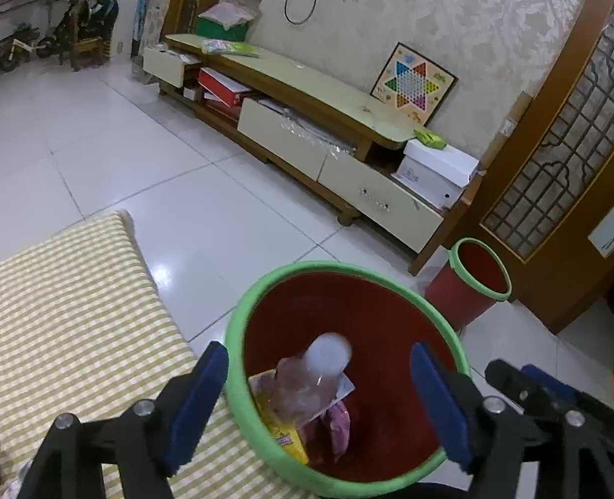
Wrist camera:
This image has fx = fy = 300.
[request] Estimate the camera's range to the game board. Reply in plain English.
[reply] The depth is 1074 millimetres.
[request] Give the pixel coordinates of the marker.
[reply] I can't answer that: there isn't a marker in the photo.
